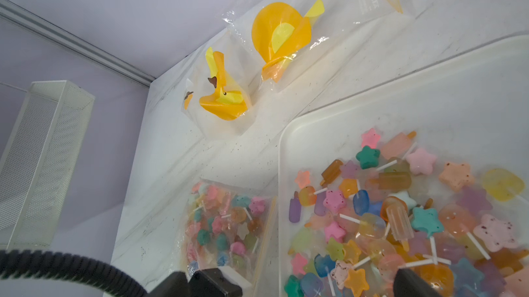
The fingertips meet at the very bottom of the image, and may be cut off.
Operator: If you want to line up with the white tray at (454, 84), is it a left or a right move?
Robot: right
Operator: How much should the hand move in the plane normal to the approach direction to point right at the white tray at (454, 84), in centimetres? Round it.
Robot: right 15, up 5
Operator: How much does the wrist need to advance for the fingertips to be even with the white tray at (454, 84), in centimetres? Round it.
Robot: 15
